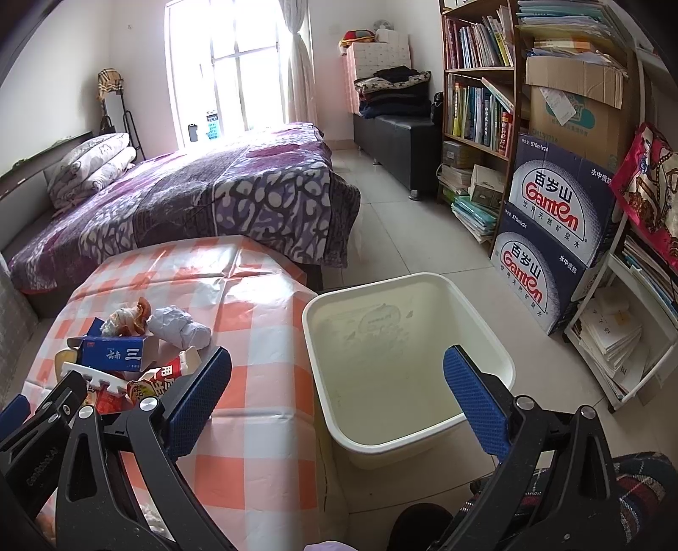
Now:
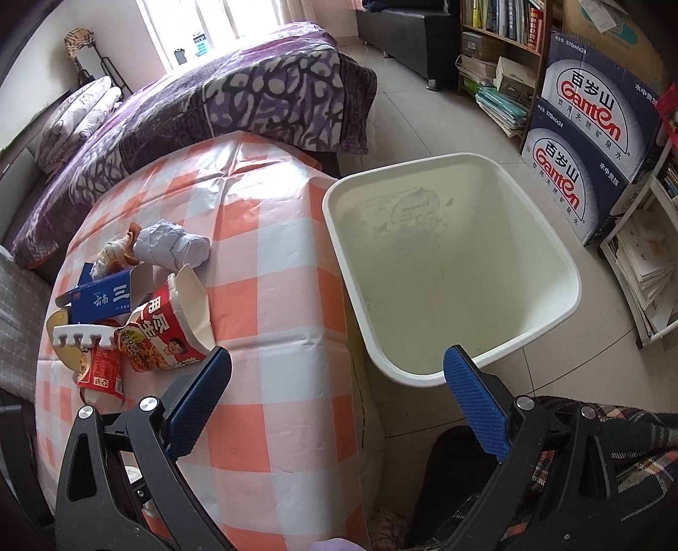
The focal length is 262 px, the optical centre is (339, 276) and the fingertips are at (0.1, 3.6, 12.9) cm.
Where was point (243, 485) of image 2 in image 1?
[221, 518]
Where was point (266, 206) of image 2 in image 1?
[258, 311]
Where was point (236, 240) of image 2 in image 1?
[232, 334]
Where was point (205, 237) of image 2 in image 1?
[208, 328]
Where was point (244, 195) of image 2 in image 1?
[240, 298]
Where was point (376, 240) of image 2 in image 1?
[345, 347]
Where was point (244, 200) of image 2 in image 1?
[241, 302]
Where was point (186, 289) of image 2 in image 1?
[192, 365]
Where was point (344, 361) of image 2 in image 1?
[310, 436]
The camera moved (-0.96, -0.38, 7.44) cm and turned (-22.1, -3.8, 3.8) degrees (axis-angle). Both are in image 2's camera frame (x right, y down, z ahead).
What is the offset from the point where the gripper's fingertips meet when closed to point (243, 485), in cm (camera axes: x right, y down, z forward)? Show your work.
Match in image 1: (221, 518)
Lens distortion: too large to triangulate
Depth ~ 14.0 cm
Right of the camera ~ -7.2 cm
Down from the camera ~ 15.7 cm
From the fingertips = (right, down, depth) - fingertips = (-7.2, 15.7, 14.0) - (0.1, 3.6, 12.9) = (-7.3, 12.1, 1.1) cm
Between the fingers? no
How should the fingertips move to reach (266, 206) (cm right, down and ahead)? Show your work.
Match in image 1: (258, 311)
Lens distortion: small
Without the rotation = (258, 311) rotated by (22.1, 3.8, -3.8) degrees = (275, 213)
Parallax in x = 275 - 266 = 9 px, too small to triangulate
Depth ~ 27.1 cm
Right of the camera ~ -7.9 cm
Down from the camera ~ -7.7 cm
From the fingertips = (right, down, depth) - fingertips = (-7.9, -7.7, 27.1) - (0.1, 3.6, 12.9) = (-8.0, -11.3, 14.2) cm
Between the fingers? no
